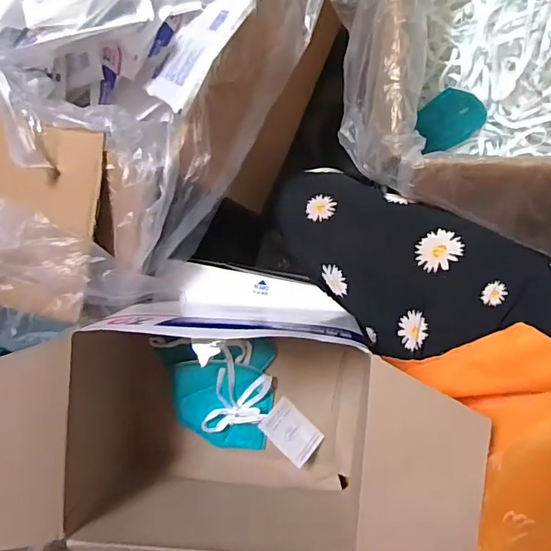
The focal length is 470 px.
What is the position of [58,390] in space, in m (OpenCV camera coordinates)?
(-0.183, 0.098, 0.419)

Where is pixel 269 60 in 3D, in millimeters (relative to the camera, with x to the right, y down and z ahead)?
(-5, -238, 522)

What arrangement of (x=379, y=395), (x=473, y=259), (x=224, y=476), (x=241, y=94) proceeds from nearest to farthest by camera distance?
(x=379, y=395), (x=473, y=259), (x=241, y=94), (x=224, y=476)

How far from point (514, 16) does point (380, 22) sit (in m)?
0.156

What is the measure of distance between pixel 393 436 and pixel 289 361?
194mm

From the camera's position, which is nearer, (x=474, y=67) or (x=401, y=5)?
(x=401, y=5)

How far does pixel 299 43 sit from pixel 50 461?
1.603 feet

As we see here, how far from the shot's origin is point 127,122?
48.2cm

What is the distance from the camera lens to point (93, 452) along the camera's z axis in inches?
19.01

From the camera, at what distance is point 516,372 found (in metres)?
0.384

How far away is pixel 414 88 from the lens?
46.0 cm

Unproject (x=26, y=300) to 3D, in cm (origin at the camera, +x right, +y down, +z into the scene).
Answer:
(-26.1, 2.6, 52.1)

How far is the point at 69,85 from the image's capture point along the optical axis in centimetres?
66.7

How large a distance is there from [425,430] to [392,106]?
30.3 cm

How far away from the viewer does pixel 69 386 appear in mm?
422

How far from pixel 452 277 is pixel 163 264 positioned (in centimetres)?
33.5

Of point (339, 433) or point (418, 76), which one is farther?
point (339, 433)

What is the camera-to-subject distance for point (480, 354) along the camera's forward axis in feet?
1.367

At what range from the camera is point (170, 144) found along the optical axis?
1.582 ft

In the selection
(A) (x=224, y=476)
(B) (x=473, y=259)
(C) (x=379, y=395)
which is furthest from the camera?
(A) (x=224, y=476)

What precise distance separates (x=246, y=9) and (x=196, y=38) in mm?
65

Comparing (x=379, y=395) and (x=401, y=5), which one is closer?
(x=379, y=395)

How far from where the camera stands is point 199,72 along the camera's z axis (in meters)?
0.465
